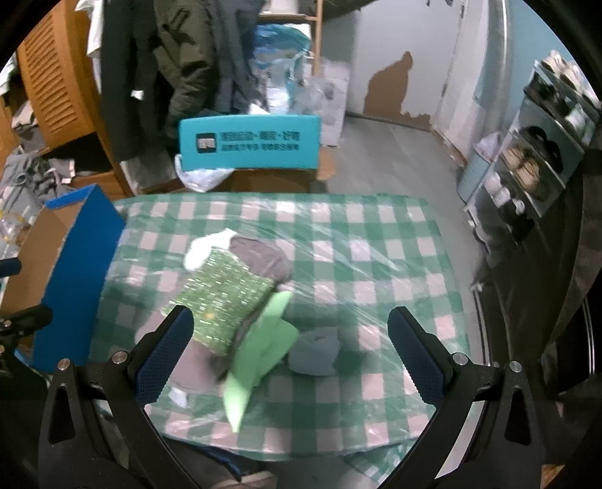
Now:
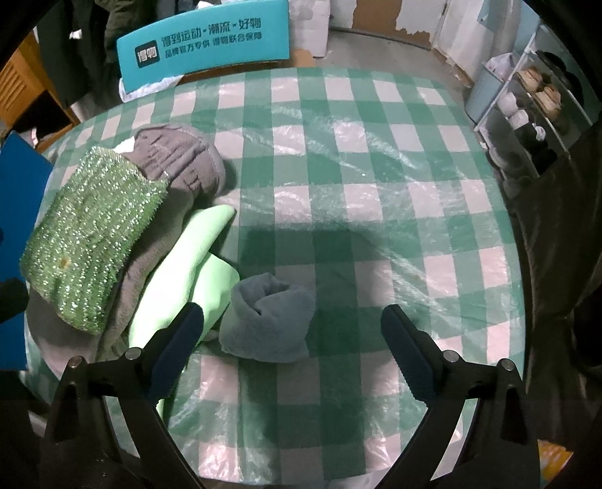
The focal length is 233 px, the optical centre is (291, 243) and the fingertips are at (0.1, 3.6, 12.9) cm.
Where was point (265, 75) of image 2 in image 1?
[307, 198]
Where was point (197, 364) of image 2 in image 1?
[268, 378]
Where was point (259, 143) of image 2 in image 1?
[305, 251]
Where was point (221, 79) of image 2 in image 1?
[278, 196]
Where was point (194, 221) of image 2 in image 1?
[274, 299]
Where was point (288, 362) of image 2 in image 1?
[324, 375]
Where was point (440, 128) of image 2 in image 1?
[418, 240]
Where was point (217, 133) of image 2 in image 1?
[276, 240]
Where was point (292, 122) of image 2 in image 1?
[325, 238]
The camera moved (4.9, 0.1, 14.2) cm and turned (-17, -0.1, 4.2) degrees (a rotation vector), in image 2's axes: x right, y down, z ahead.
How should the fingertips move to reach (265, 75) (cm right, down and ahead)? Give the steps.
Same point in image 1: (307, 198)
Lens distortion: too large to triangulate
Depth ≈ 21.3 cm
Right of the camera ≈ -3.0 cm
Down from the camera ≈ -19.2 cm
From the fingertips = (right, down, depth) − fingertips = (-3.0, -19.2, 21.3) − (0.1, 3.6, 12.9) = (-3.1, -22.8, 8.4) cm
Between the fingers? no
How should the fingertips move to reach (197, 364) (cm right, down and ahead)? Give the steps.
Same point in image 1: (268, 378)
Lens distortion: too large to triangulate
Depth ≈ 14.5 cm
Right of the camera ≈ -7.0 cm
Down from the camera ≈ 9.0 cm
From the fingertips = (right, down, depth) − fingertips = (-7.0, 9.0, 14.5) − (0.1, 3.6, 12.9) = (-7.1, 5.4, 1.6) cm
Between the fingers? no
